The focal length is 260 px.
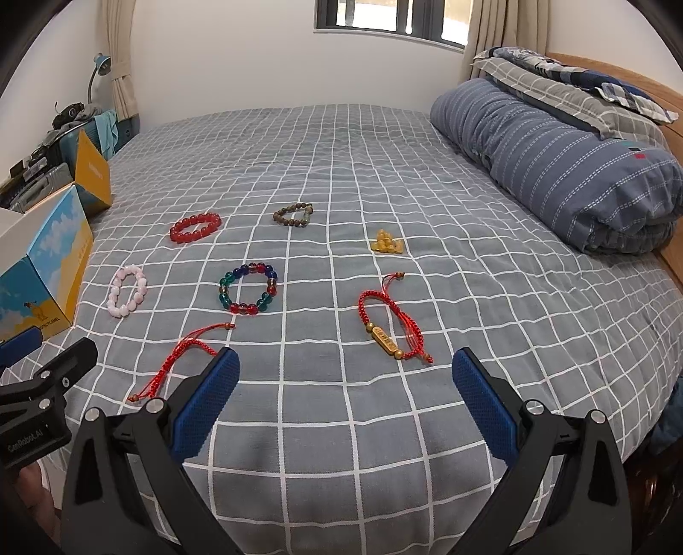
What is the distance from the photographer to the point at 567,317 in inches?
9.13

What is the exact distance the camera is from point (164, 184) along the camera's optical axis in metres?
0.488

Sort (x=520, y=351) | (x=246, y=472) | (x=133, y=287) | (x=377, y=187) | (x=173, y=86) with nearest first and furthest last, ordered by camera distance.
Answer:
1. (x=246, y=472)
2. (x=520, y=351)
3. (x=133, y=287)
4. (x=377, y=187)
5. (x=173, y=86)

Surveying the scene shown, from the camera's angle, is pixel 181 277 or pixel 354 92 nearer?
pixel 181 277

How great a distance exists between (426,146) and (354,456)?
86.1cm

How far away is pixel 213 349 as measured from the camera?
19.1cm

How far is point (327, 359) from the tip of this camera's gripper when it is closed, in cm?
8.0

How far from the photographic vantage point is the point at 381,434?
15.6cm

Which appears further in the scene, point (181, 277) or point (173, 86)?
point (173, 86)

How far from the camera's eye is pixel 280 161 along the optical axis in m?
0.578

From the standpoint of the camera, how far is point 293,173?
51.1 centimetres

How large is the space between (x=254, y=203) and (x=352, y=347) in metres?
0.294

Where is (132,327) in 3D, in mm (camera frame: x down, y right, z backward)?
(51, -225, -202)

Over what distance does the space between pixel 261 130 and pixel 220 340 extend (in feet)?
2.816

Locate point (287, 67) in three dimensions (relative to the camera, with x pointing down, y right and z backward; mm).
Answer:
(-920, -264, -851)

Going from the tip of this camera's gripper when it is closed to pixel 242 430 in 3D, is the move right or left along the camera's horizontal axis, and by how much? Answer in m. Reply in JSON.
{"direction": "left", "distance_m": 0.074}

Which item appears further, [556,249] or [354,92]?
[354,92]

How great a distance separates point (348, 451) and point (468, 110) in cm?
85.6

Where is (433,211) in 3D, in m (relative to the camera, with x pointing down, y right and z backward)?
(-0.108, 0.136, -0.398)

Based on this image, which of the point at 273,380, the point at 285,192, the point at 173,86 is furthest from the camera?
the point at 173,86

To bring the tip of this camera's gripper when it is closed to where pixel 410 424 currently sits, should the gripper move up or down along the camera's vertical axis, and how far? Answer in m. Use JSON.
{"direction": "down", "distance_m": 0.066}

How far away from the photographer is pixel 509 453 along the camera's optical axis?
0.175ft

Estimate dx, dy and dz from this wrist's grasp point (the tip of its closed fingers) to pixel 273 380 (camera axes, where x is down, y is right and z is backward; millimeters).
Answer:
(41, -57, -53)

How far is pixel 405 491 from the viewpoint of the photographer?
0.408 ft

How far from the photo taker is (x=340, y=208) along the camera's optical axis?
382 mm

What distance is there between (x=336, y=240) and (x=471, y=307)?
17.7cm

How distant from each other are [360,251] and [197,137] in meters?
0.913
